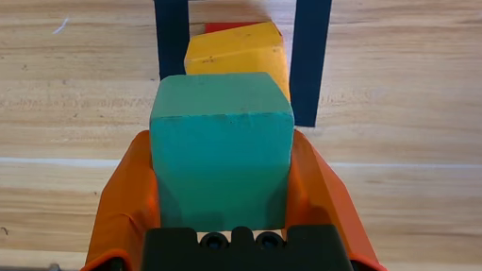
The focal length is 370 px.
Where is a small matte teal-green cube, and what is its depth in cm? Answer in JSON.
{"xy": [223, 128], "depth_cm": 10.7}
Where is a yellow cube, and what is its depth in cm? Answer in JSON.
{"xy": [252, 48], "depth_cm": 16.5}
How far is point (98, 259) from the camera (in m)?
0.086
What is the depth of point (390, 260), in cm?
29.1
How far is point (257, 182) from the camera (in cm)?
11.4
